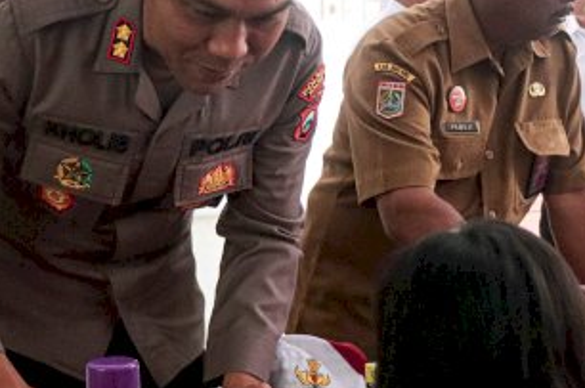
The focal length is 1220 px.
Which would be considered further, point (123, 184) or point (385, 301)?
point (123, 184)

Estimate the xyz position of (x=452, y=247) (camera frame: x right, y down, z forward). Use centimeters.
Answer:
(16, 5, 118)

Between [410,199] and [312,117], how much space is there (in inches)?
14.2

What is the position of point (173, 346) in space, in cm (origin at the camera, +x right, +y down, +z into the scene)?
(-19, 25, 197)

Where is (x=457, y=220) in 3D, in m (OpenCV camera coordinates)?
(0.31, 0.05, 2.27)

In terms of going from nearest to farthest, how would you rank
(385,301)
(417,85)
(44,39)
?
(385,301) → (44,39) → (417,85)

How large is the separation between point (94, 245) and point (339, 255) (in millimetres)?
778

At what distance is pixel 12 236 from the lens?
6.20 feet

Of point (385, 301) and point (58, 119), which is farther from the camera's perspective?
point (58, 119)

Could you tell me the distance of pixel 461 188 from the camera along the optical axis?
2512 millimetres

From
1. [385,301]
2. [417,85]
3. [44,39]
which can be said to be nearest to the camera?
[385,301]

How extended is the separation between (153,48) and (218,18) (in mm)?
230

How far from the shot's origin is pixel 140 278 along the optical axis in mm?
1926

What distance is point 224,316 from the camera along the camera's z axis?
6.21 feet

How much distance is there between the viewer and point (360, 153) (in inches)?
93.6

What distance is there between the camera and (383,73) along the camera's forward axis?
239 centimetres

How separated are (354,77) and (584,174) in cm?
56

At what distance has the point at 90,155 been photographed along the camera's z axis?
5.83ft

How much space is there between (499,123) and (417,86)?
0.76ft

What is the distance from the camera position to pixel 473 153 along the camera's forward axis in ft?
8.10

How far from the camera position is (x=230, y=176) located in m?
1.92

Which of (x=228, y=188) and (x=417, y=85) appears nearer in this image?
(x=228, y=188)

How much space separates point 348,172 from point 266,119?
59 cm
